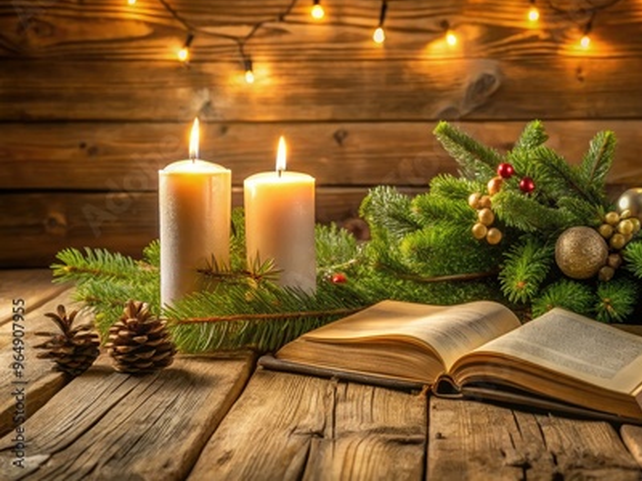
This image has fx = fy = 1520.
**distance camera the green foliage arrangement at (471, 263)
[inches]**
60.5 in

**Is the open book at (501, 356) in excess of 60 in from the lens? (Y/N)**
N

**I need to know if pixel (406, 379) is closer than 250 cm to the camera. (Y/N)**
Y

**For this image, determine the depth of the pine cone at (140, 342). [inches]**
50.4 in

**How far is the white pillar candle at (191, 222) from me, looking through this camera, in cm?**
136.9 cm

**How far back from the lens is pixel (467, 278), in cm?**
152.5 cm

